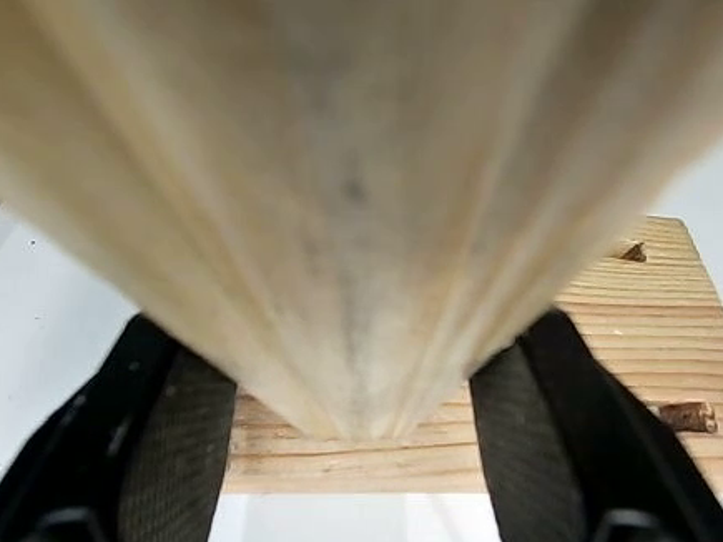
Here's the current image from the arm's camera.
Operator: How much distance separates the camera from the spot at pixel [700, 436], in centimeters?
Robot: about 14.6 centimeters
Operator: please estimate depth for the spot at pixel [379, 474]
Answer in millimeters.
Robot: about 123 millimeters
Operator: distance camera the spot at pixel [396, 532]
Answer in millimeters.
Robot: about 174 millimeters
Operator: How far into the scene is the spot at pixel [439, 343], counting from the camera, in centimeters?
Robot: about 6.5 centimeters
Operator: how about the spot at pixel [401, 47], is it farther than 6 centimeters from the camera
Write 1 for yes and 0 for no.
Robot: 0
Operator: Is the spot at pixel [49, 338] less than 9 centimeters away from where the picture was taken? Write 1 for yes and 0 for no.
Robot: 0
